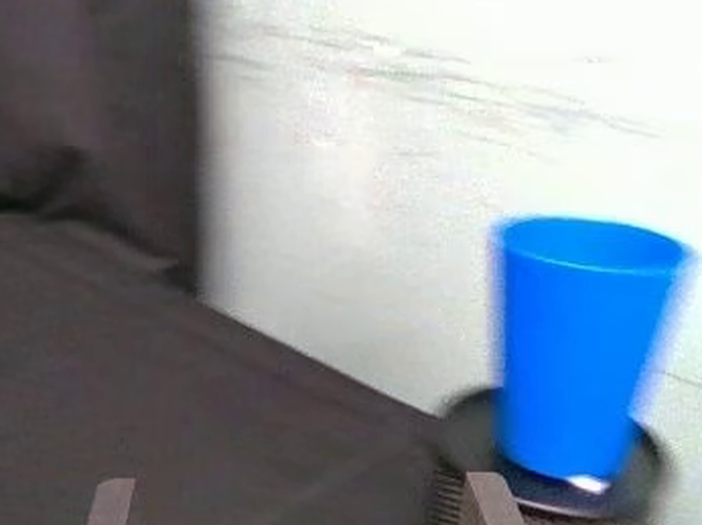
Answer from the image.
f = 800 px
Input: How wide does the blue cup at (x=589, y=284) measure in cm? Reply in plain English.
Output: Around 4.7cm, I'd say.
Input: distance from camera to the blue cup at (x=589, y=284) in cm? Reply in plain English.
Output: Roughly 24.5cm from the viewpoint.
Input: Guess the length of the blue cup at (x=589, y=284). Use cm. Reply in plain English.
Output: 9.3cm or so.
